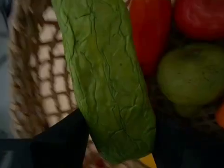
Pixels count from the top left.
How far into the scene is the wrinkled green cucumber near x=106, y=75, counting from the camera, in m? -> 0.079 m.
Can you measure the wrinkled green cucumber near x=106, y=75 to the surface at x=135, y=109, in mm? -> 24 mm.
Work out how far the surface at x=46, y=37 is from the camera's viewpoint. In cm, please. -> 15.3 cm.
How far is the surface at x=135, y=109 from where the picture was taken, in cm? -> 8.1 cm.
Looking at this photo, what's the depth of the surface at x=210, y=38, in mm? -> 157 mm.
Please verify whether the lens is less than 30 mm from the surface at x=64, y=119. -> No.
